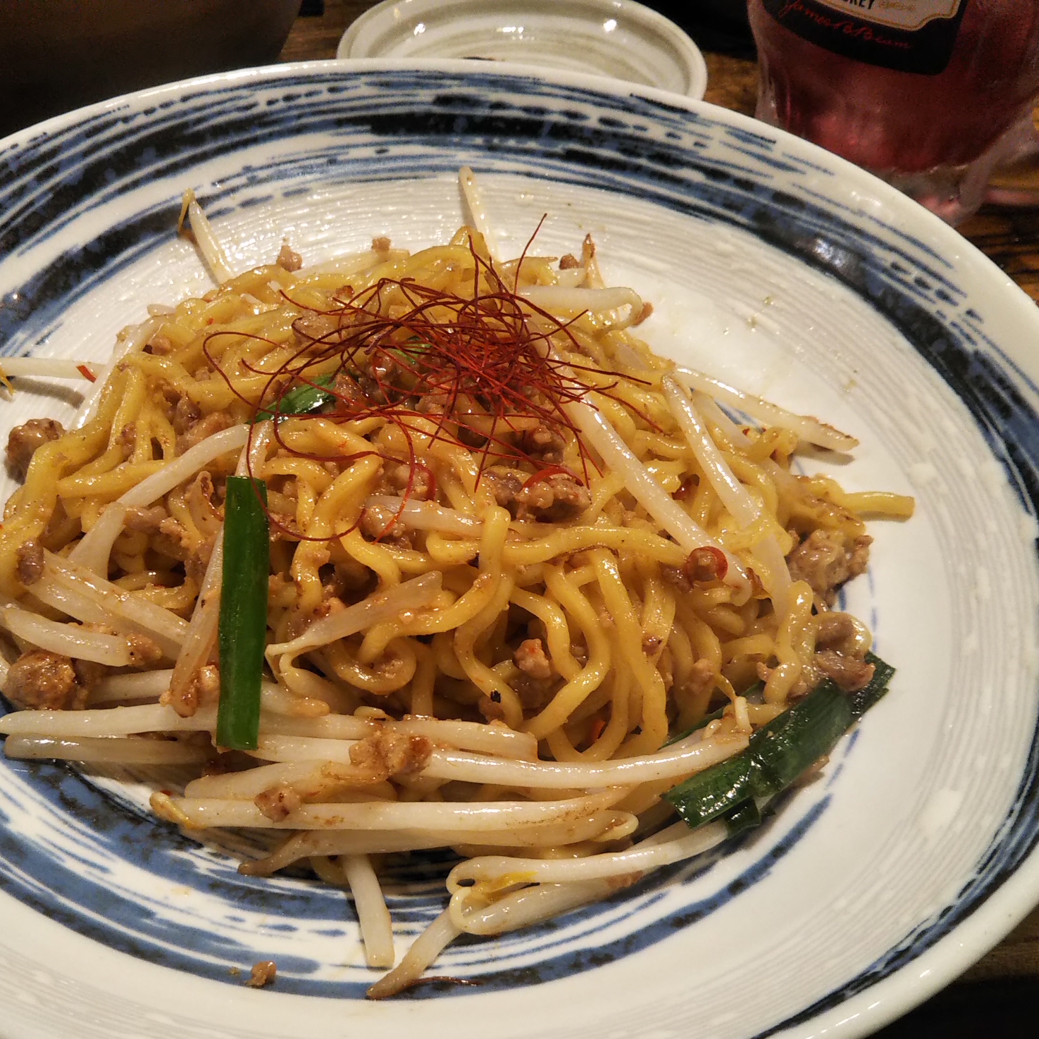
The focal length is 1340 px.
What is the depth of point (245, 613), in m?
0.231
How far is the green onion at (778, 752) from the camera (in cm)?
23.7
